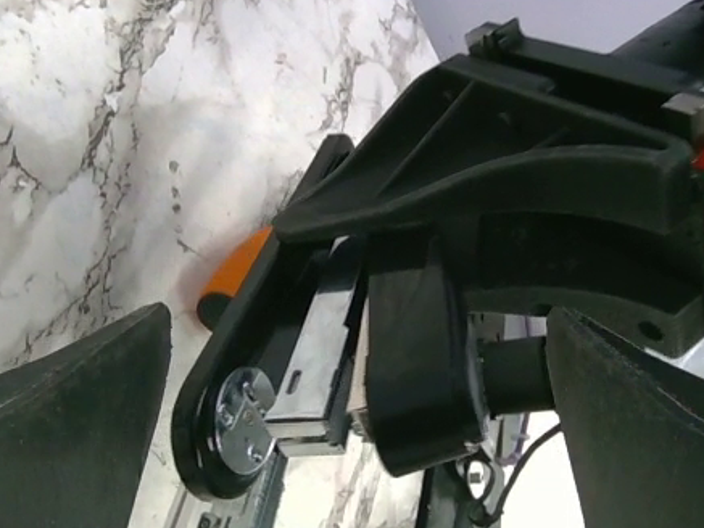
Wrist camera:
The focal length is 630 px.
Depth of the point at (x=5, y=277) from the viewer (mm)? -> 208 millimetres
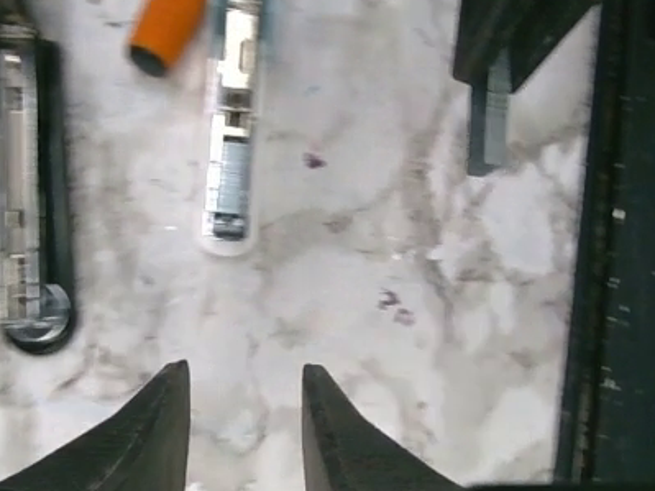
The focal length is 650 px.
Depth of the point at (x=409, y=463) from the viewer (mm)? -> 88 millimetres
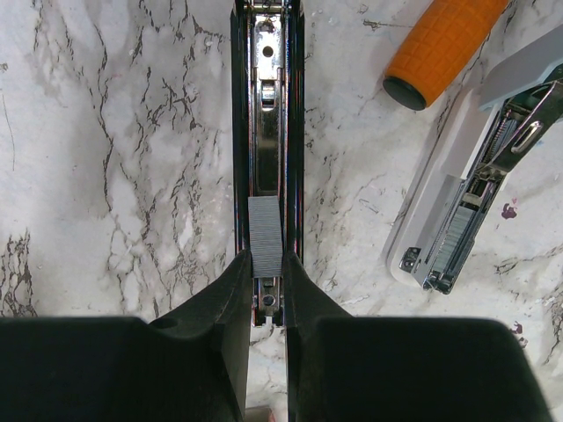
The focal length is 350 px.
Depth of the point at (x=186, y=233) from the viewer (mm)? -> 182 millimetres
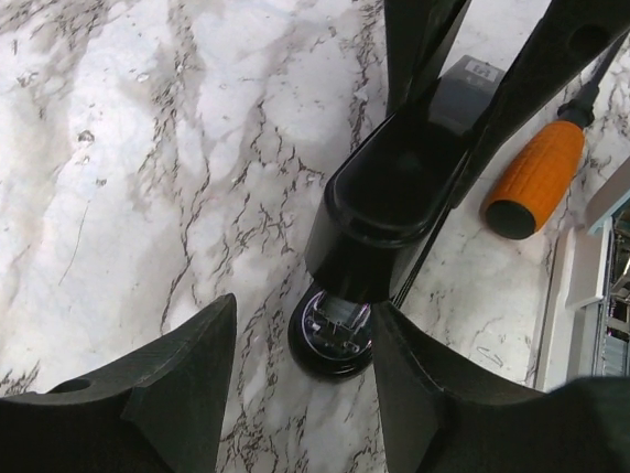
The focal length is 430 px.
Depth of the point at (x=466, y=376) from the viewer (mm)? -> 79 millimetres
